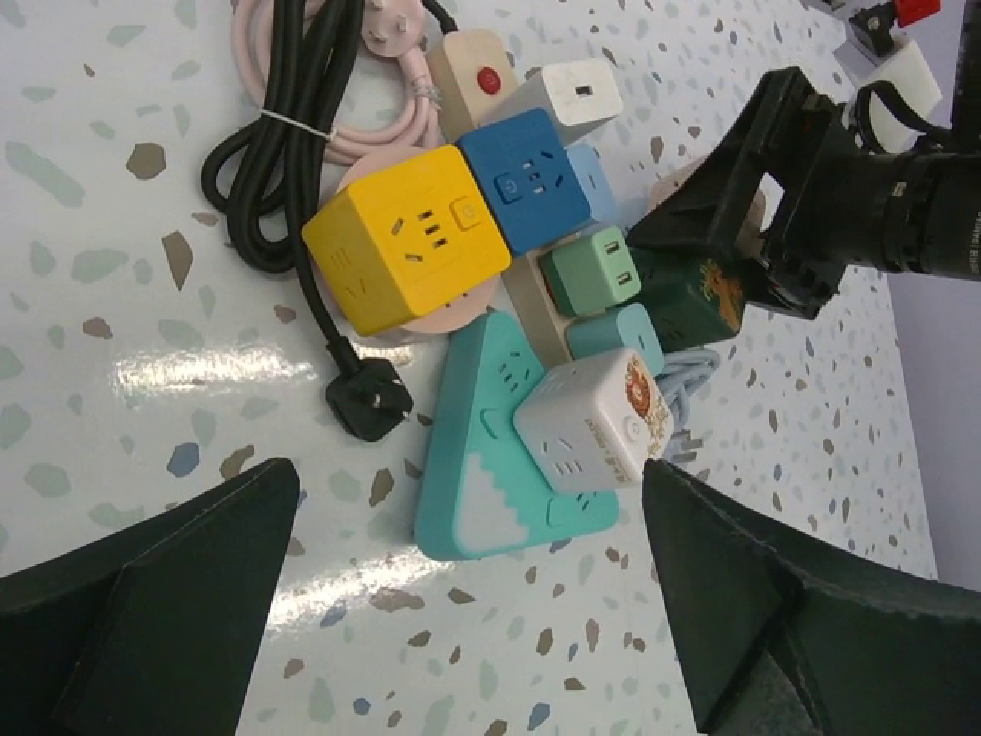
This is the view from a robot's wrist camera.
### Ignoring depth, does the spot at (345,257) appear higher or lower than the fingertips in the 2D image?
higher

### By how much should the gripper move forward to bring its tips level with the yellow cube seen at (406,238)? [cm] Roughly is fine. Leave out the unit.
12

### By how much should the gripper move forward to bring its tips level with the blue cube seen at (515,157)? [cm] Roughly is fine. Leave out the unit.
18

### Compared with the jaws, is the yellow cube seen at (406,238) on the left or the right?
left

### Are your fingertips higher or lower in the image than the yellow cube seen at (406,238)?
lower

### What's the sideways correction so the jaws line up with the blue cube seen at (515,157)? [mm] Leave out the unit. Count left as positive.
-17

